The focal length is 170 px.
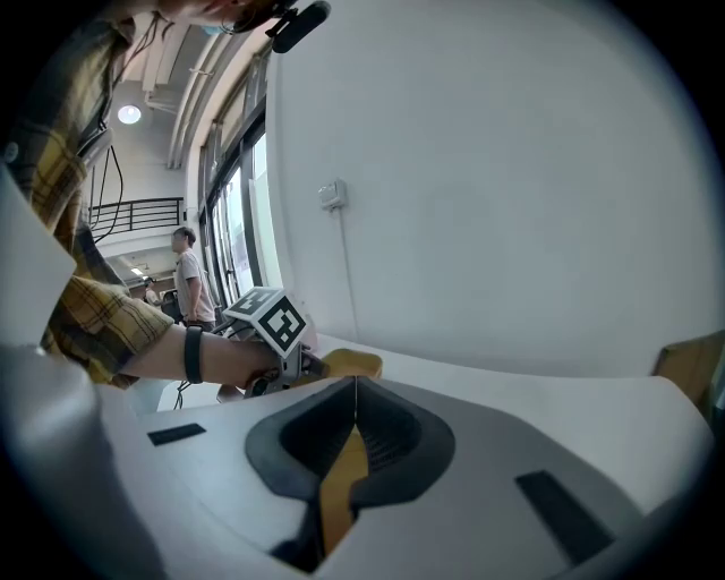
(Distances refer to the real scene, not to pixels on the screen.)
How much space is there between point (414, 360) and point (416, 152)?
0.539 metres

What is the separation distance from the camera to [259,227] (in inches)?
56.46

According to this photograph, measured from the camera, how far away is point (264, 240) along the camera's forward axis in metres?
1.420

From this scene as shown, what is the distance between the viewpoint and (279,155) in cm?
63.3

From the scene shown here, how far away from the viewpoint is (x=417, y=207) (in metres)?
0.406

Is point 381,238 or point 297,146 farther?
point 297,146

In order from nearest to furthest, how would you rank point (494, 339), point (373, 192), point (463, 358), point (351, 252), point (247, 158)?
point (494, 339) < point (463, 358) < point (373, 192) < point (351, 252) < point (247, 158)

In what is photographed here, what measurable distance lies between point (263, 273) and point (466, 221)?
1.667m

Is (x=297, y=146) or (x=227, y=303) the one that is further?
(x=227, y=303)

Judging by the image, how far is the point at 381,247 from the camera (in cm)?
48.8

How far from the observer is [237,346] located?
0.184 metres

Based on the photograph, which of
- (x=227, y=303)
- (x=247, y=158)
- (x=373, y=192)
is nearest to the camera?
(x=373, y=192)

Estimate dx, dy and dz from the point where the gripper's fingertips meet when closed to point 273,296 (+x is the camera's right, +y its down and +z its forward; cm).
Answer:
(-10.2, -4.5, 9.4)

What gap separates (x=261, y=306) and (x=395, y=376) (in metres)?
0.306

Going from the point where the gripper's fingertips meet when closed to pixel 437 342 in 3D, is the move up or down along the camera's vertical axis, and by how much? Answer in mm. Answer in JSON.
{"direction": "down", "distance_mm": 91}

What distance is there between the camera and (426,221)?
400 millimetres

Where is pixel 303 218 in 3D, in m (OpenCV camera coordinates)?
(-0.229, -0.287, 0.634)

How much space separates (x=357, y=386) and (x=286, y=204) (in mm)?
790

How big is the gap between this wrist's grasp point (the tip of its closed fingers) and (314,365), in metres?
0.173

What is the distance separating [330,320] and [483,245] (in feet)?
1.855

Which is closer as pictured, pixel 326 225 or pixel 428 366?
pixel 428 366

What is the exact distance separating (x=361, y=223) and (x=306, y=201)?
0.278m

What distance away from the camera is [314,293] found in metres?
0.684

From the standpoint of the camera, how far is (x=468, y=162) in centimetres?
31.0

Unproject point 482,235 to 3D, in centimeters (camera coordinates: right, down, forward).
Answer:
(27.8, -12.6, 33.3)

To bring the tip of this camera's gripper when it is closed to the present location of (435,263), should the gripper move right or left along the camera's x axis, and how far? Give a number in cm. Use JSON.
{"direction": "right", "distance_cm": 19.6}

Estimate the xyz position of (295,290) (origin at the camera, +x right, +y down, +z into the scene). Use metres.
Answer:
(-0.290, 0.003, 0.732)
